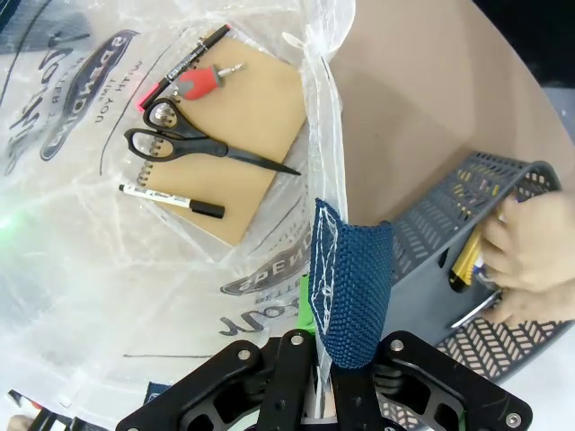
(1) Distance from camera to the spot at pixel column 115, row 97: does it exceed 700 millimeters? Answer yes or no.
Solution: no
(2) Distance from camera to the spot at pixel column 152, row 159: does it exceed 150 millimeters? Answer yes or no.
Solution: yes
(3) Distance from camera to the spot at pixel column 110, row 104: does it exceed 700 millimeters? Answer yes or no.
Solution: no
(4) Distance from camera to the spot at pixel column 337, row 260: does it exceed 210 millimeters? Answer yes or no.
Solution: no
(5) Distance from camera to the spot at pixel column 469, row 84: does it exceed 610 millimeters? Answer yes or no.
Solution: no
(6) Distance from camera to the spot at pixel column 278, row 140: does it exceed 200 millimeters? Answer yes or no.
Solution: yes
